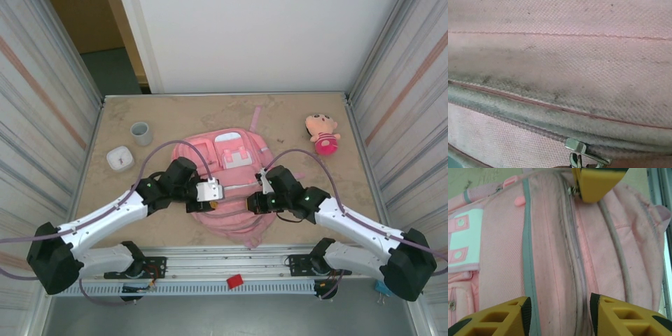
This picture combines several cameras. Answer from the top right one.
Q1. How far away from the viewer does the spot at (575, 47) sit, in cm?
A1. About 9.6cm from the camera.

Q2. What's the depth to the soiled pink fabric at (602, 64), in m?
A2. 0.089m.

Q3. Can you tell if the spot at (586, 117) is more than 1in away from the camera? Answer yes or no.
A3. yes

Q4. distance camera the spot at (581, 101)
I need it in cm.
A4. Close to 8.5cm.

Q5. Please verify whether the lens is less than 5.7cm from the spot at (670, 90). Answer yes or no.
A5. no

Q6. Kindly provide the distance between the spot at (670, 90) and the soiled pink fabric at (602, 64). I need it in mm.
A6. I'd say 22mm.

